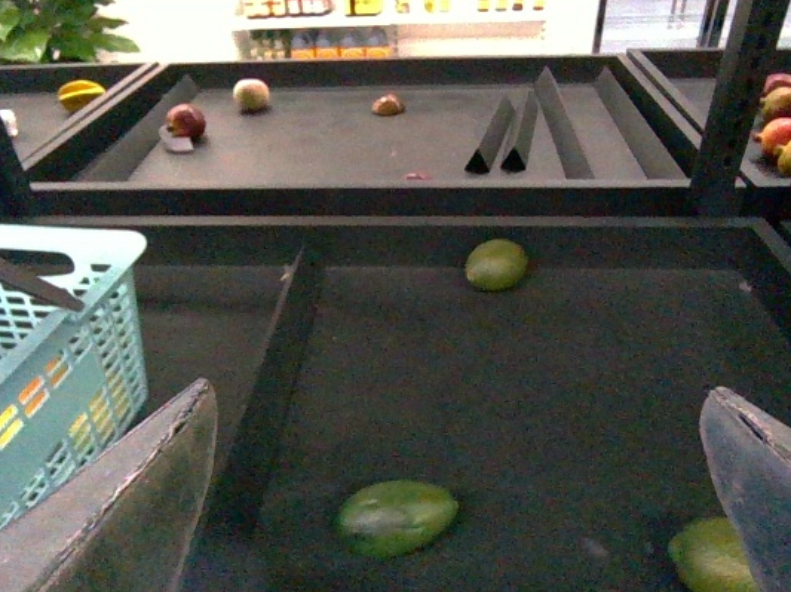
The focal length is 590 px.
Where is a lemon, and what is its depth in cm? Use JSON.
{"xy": [496, 264], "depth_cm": 78.5}
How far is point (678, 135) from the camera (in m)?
1.012
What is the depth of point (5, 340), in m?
0.589
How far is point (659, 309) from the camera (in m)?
0.763
